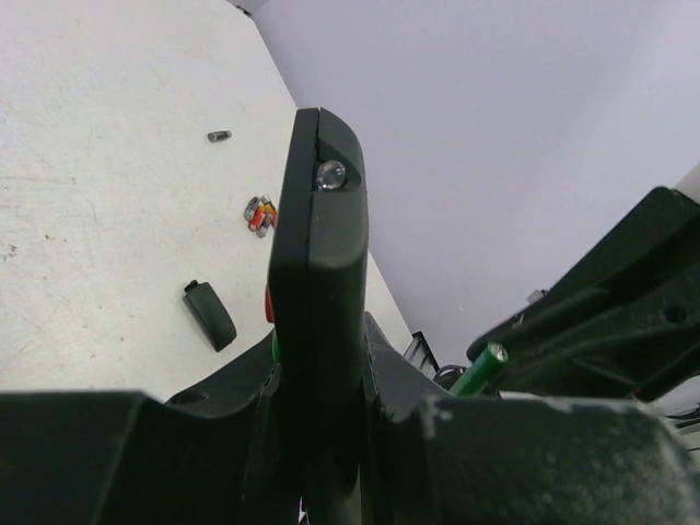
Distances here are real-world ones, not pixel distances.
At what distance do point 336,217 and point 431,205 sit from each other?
0.77 m

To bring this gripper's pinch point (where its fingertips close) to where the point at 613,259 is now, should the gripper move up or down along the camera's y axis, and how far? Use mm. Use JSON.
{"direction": "up", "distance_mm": 21}

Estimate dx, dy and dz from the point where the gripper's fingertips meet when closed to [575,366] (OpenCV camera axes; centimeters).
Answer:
(10.5, 2.7, 3.8)

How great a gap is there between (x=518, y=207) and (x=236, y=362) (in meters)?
0.76

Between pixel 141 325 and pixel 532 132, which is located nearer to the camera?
pixel 141 325

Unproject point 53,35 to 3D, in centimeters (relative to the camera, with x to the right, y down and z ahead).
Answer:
(-24.2, -19.0, 34.9)

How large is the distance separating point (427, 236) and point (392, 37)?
14.77 inches

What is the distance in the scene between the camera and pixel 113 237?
1.031ft

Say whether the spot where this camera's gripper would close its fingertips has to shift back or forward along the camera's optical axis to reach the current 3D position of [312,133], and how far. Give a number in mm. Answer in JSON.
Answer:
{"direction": "back", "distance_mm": 69}

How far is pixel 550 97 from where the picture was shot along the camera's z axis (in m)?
0.72

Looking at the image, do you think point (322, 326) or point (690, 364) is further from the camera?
point (690, 364)

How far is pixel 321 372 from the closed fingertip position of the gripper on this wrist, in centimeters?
8.0

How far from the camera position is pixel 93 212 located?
1.012 ft

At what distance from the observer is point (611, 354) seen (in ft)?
0.64

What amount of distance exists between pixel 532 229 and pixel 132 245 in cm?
65.9

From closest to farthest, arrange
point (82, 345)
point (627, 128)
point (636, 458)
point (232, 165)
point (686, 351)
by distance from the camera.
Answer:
point (636, 458)
point (686, 351)
point (82, 345)
point (232, 165)
point (627, 128)

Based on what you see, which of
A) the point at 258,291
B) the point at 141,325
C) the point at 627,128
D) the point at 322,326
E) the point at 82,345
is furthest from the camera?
the point at 627,128

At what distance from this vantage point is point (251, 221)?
1.607 feet

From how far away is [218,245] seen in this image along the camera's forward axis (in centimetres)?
42.2

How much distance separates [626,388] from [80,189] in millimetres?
359

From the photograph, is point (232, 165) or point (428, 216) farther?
point (428, 216)

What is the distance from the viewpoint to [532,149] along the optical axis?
744 millimetres

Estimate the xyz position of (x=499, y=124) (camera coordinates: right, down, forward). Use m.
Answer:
(0.267, -0.253, 0.754)

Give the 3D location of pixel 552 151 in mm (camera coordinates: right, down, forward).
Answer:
(353, -200, 734)

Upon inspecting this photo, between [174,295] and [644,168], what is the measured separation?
0.74 metres

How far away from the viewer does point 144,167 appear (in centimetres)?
37.7

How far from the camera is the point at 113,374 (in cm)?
26.8
